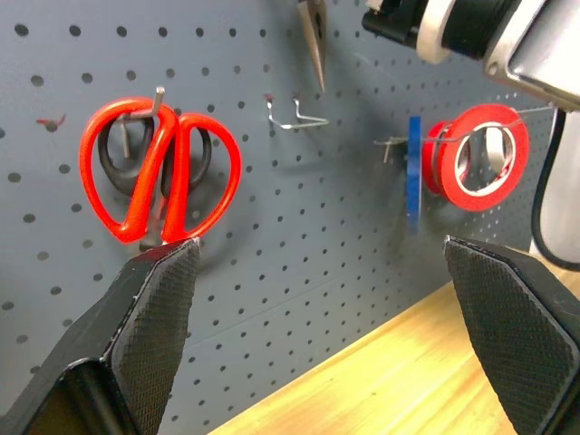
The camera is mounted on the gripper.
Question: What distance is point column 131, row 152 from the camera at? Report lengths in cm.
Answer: 21.8 cm

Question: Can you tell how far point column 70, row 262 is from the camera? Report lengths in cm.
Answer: 23.2 cm

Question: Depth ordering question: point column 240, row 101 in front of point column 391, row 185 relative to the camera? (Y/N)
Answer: Y

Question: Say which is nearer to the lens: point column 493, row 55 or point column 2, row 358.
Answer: point column 493, row 55

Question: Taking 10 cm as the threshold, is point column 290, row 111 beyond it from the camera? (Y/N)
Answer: Y

